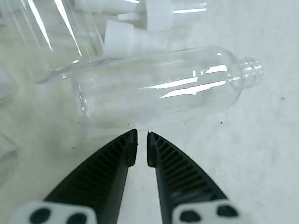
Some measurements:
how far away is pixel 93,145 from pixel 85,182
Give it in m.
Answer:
Roughly 0.064 m in a straight line.
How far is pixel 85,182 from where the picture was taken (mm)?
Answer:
It's about 96 mm away.
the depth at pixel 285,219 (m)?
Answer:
Approximately 0.175 m.
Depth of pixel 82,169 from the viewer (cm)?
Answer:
About 10.3 cm.
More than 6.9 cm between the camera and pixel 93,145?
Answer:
yes
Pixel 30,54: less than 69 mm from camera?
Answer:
no
